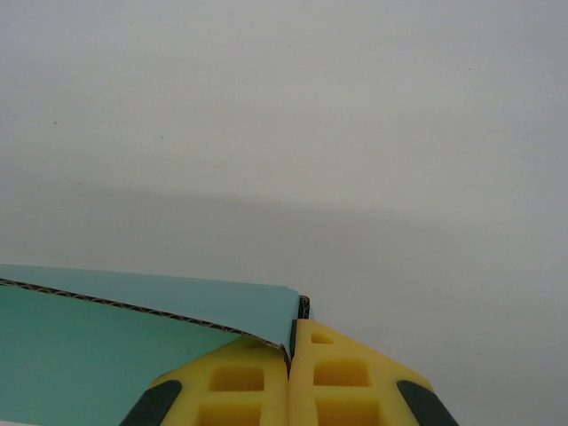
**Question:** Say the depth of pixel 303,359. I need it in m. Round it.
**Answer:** 0.07m

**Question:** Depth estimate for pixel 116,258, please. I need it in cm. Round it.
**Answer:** 23cm

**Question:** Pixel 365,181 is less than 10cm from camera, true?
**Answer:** nope

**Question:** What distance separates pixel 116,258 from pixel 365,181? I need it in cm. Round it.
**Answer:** 18cm

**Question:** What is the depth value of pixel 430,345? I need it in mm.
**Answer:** 188mm

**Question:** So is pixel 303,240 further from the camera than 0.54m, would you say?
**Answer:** nope

